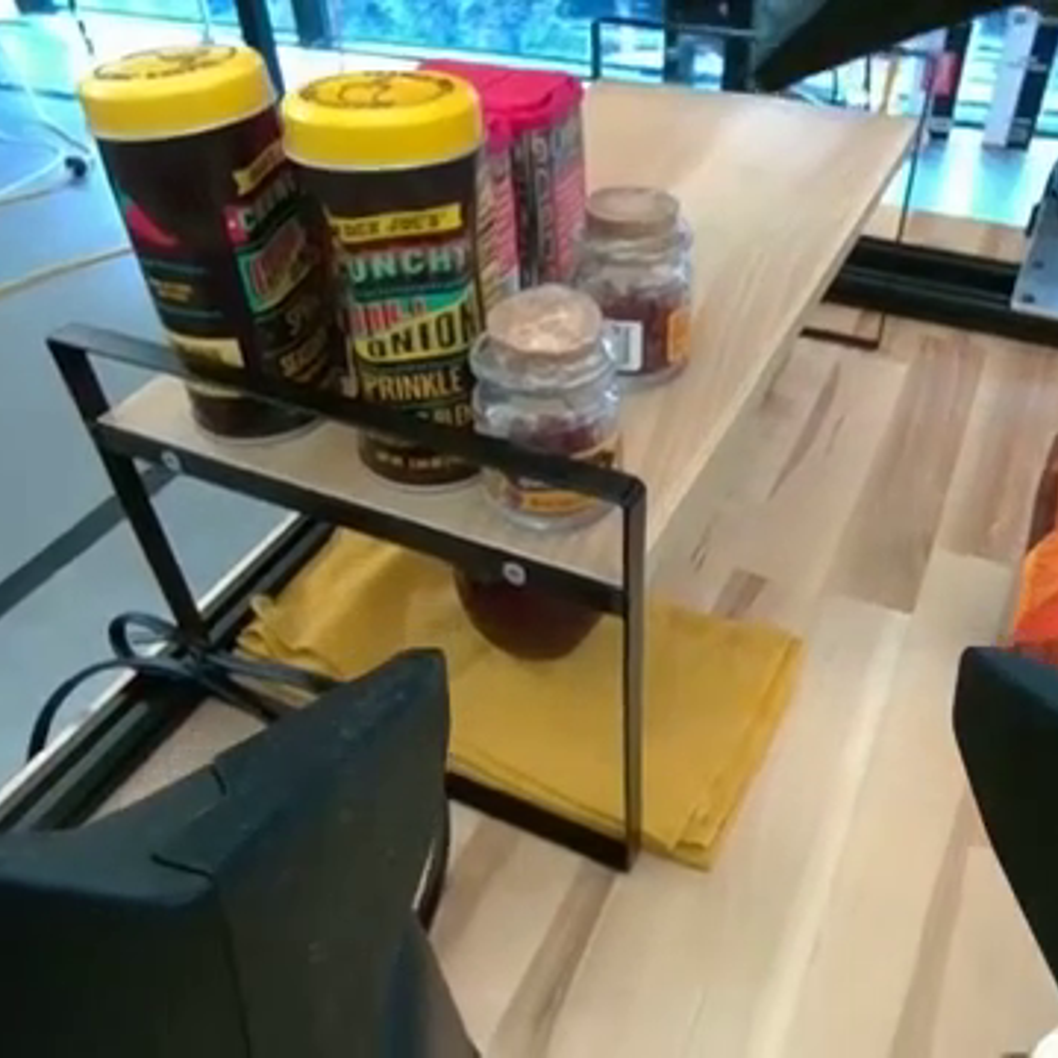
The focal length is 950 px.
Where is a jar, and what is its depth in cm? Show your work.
Location: (633, 251)
Edge pixels: (634, 189), (634, 377)
Apparent size = 377 - 189 = 188 px
Physical size ≈ 6.0 cm
Distance = focal length × physical size / apparent size = 950 × 6.0 / 188 = 30.3 cm
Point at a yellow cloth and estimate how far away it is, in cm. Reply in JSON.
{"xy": [365, 606], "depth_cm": 43.5}
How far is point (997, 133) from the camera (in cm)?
302.4
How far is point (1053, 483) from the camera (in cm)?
37.9
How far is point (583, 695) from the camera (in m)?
0.408
